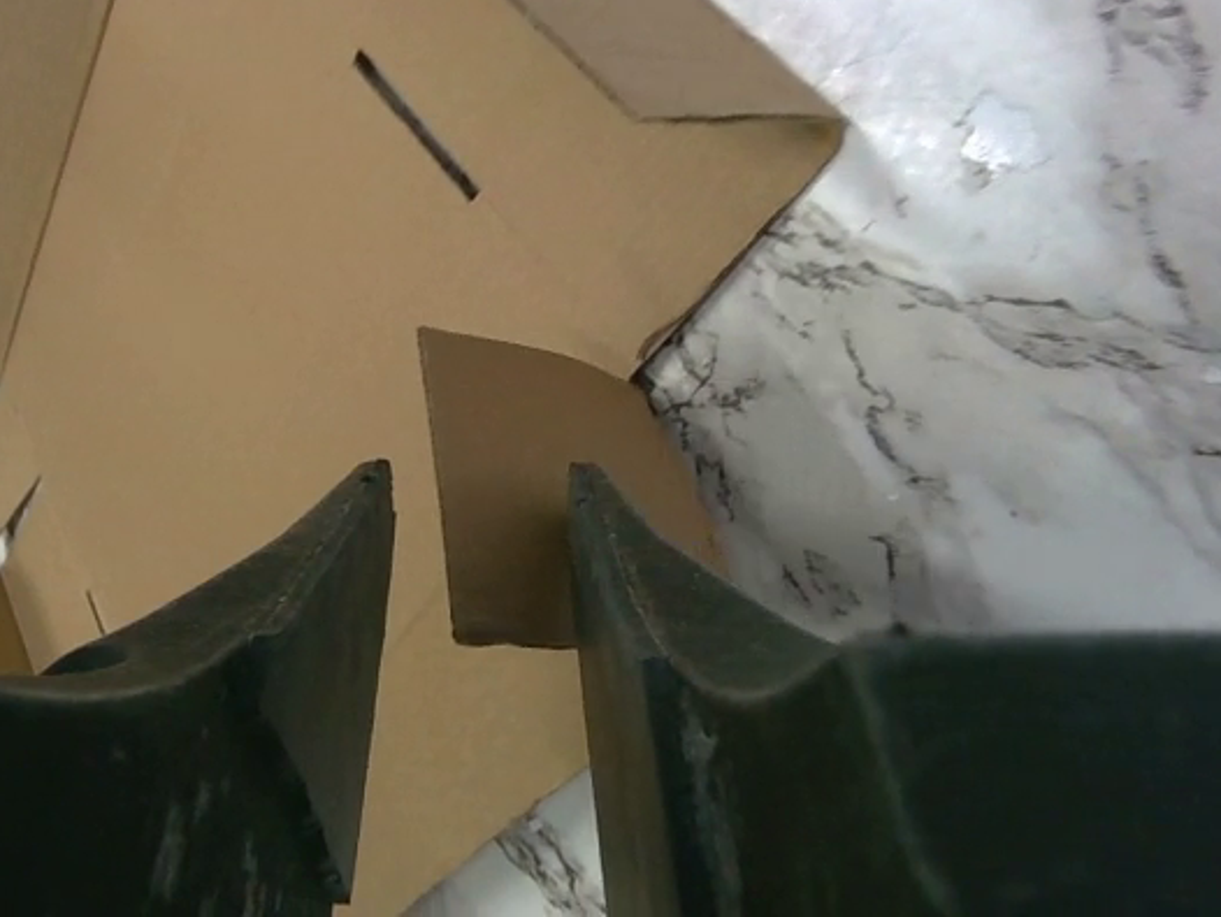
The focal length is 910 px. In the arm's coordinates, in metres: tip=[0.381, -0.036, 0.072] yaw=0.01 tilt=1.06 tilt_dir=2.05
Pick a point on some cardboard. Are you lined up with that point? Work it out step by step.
Cardboard: pixel (518, 412)
Where the gripper would land, going straight down: (477, 485)
Gap right in the image ≈ -0.004 m
Gap up in the image ≈ 0.011 m
Image right, in the arm's axes = (cos(yaw), sin(yaw)) = (cos(0.01), sin(0.01)) = (1.000, 0.010)
Image up, in the arm's axes = (-sin(yaw), cos(yaw)) = (-0.010, 1.000)
Move = gap right × image right + gap up × image up = -0.004 × (1.000, 0.010) + 0.011 × (-0.010, 1.000) = (-0.004, 0.011) m
Target = tip + move = (0.381, -0.036) + (-0.004, 0.011) = (0.377, -0.025) m
Length of the move = √((-0.004)² + 0.011²) = 0.012 m
Lined up (within 0.02 m)? 0.012 < 0.02, so yes
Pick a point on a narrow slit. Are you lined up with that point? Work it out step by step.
Narrow slit: pixel (363, 63)
Where the gripper would land, going straight down: (477, 485)
Gap right in the image ≈ -0.094 m
Gap up in the image ≈ 0.108 m
Image right, in the arm's axes = (cos(yaw), sin(yaw)) = (cos(0.01), sin(0.01)) = (1.000, 0.010)
Image up, in the arm's axes = (-sin(yaw), cos(yaw)) = (-0.010, 1.000)
Move = gap right × image right + gap up × image up = -0.094 × (1.000, 0.010) + 0.108 × (-0.010, 1.000) = (-0.095, 0.107) m
Target = tip + move = (0.381, -0.036) + (-0.095, 0.107) = (0.286, 0.071) m
Length of the move = √((-0.095)² + 0.107²) = 0.143 m
Lined up (within 0.02 m)? 0.143 ≥ 0.02, so no
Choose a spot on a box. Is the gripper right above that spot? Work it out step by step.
Box: pixel (131, 161)
Where the gripper would land, going straight down: (477, 485)
Gap right in the image ≈ -0.224 m
Gap up in the image ≈ 0.103 m
Image right, in the arm's axes = (cos(yaw), sin(yaw)) = (cos(0.01), sin(0.01)) = (1.000, 0.010)
Image up, in the arm's axes = (-sin(yaw), cos(yaw)) = (-0.010, 1.000)
Move = gap right × image right + gap up × image up = -0.224 × (1.000, 0.010) + 0.103 × (-0.010, 1.000) = (-0.225, 0.101) m
Target = tip + move = (0.381, -0.036) + (-0.225, 0.101) = (0.156, 0.065) m
Length of the move = √((-0.225)² + 0.101²) = 0.247 m
Lined up (within 0.02 m)? 0.247 ≥ 0.02, so no
